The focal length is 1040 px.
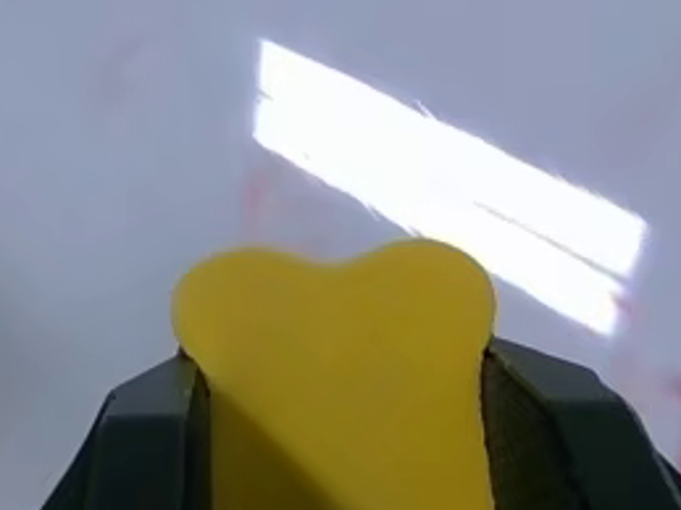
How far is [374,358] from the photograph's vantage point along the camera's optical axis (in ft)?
0.325

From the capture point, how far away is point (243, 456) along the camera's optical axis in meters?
0.094

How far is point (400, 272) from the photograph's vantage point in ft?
0.340

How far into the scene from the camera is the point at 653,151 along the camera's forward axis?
0.188 metres

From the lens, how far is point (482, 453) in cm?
9.6

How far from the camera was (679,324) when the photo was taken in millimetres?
178

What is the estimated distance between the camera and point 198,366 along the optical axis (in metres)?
0.097

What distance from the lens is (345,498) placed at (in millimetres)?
93

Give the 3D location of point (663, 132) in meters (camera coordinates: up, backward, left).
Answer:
(0.021, -0.188, -0.056)

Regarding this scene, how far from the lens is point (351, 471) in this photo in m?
0.094
